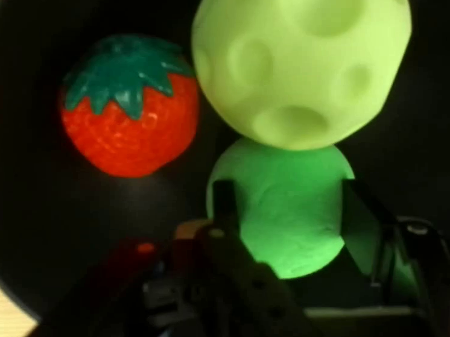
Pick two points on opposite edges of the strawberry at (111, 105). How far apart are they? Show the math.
True size ≈ 4.4 cm
Endpoints: (60, 105), (198, 105)
Size in the image = 198 - 60 = 138 px
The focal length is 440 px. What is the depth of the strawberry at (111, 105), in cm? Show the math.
Depth = focal length × true size / size in the image = 440 × 4.4 / 138 = 14.0 cm
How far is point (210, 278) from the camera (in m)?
0.107
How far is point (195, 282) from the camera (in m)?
0.115
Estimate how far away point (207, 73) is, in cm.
12.8
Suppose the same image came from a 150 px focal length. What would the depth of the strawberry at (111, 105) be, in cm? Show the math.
Depth = focal length × true size / size in the image = 150 × 4.4 / 138 = 4.8 cm
